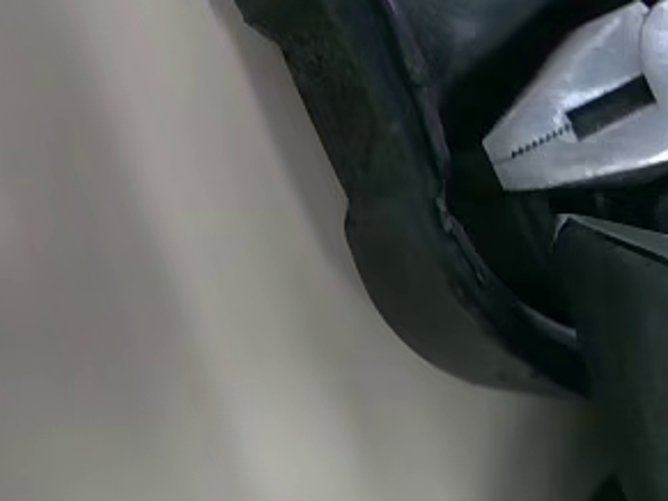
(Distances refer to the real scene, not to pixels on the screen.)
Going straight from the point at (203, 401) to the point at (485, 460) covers 43 millimetres.
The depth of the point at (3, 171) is 105 millimetres.
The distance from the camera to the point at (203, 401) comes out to 112 millimetres.
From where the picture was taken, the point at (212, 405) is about 112 millimetres away.
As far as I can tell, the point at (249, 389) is 115 millimetres from the camera.
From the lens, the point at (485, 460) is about 133 millimetres away.
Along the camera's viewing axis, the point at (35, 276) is 104 millimetres out.
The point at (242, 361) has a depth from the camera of 116 millimetres.
